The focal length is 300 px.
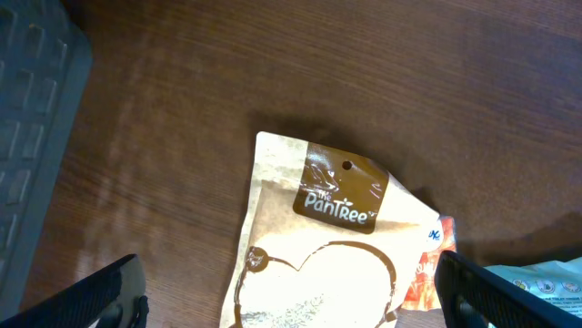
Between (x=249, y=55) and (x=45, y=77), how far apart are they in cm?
16.6

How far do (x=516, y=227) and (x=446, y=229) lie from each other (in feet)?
0.268

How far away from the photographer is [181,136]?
276mm

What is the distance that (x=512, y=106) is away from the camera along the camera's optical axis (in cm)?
26.9

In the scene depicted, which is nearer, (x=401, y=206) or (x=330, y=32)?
(x=401, y=206)

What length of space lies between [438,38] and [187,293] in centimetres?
33.2

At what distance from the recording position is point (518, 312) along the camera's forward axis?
0.209 ft

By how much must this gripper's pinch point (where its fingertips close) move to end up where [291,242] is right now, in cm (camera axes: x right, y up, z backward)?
(0.1, -3.3, -15.7)

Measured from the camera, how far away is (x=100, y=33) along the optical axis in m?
0.282

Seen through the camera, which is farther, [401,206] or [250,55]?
[250,55]

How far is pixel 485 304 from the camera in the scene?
0.072 metres

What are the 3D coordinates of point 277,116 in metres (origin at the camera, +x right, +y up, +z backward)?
(-0.013, 0.045, -0.274)

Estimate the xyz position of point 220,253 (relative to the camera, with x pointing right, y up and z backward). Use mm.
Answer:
(-66, -82, -272)

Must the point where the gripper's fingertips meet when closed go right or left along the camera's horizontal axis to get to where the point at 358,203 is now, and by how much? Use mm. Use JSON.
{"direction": "right", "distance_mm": 56}

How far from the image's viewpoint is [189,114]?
277 millimetres

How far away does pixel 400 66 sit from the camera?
27.3 cm

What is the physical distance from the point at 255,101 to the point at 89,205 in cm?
18.5

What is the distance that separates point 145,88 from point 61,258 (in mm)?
178

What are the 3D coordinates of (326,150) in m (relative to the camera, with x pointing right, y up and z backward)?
(0.028, 0.012, -0.243)

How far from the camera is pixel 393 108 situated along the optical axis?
27.2 cm

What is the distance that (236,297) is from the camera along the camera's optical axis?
0.869 feet

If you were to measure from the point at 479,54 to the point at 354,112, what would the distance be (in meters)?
0.129

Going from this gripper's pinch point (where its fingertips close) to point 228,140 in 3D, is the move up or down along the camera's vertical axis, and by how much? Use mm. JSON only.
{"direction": "up", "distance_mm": 56}

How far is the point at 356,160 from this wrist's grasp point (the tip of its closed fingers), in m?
0.156
